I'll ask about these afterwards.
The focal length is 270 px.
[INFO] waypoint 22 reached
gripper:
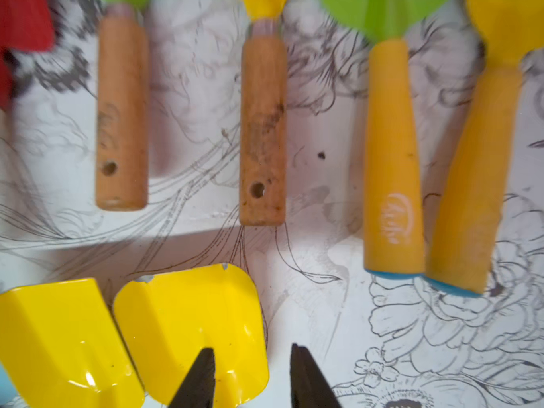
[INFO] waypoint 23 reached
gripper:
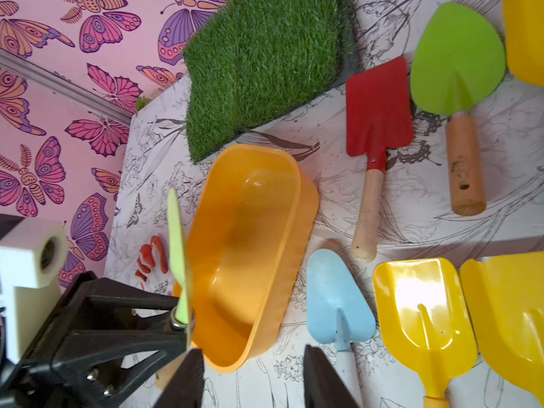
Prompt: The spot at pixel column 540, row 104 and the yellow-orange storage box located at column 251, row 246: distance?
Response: 31.2 centimeters.

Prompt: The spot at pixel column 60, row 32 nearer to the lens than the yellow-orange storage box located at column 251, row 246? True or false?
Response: False.

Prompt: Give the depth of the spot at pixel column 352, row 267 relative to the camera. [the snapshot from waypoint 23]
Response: 29.3 centimeters.

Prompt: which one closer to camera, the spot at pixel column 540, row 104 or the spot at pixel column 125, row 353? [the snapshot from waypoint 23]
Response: The spot at pixel column 125, row 353.

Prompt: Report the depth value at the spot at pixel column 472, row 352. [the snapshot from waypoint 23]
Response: 21.5 centimeters.

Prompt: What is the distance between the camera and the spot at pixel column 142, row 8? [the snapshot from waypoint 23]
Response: 53.3 centimeters.

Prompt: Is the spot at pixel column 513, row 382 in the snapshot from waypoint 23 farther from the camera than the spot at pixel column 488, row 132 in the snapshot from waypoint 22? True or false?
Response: True.

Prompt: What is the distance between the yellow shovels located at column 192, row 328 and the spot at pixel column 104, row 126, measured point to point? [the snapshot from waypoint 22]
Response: 10.2 centimeters.

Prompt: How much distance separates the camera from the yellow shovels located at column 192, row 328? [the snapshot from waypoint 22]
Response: 14.1 centimeters.

